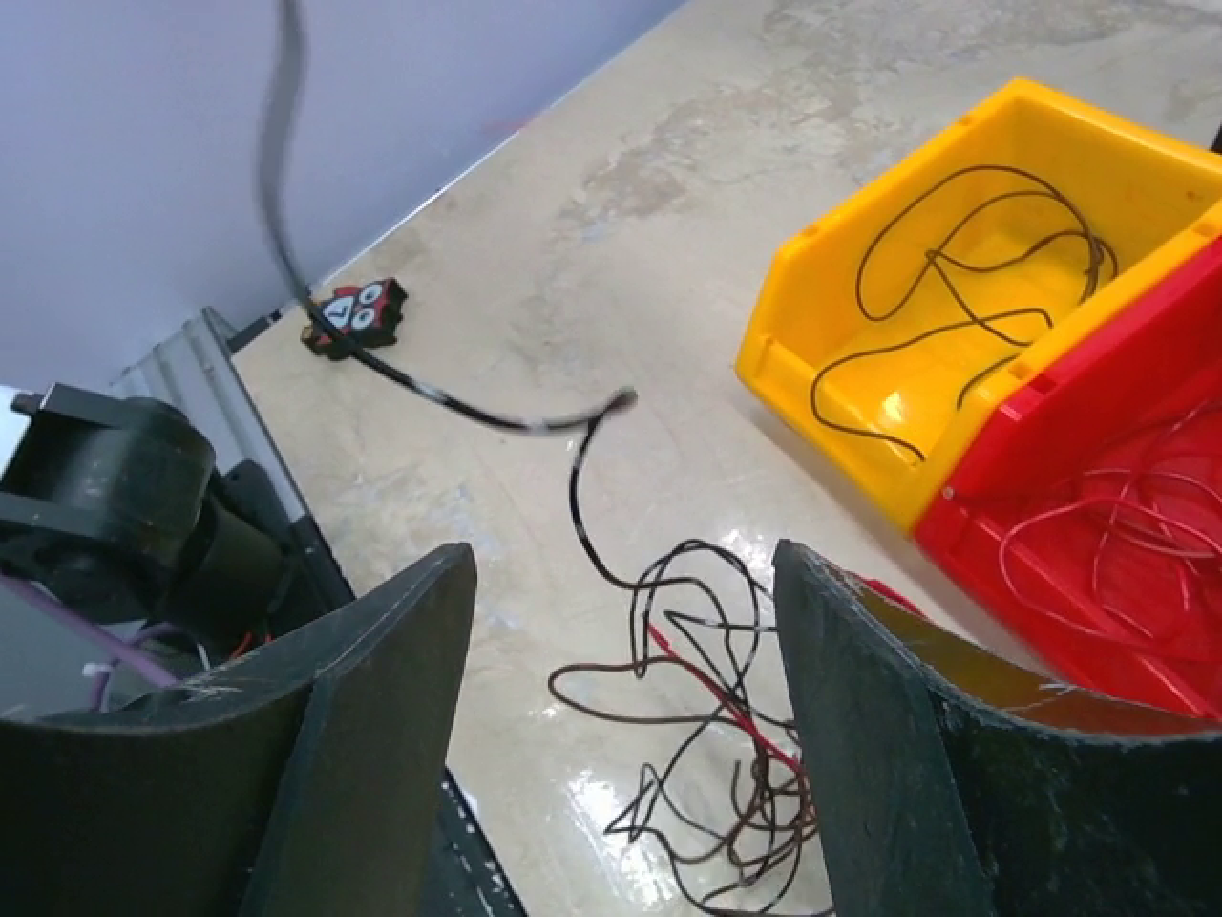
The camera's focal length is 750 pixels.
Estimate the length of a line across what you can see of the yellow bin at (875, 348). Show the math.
True size: about 18.1 cm
Edges: (800, 432), (1125, 123)
Apparent size = sqrt((1125 - 800)^2 + (432 - 123)^2) = 448 px
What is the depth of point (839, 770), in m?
0.102
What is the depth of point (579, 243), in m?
0.503
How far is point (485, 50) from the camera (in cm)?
61.0
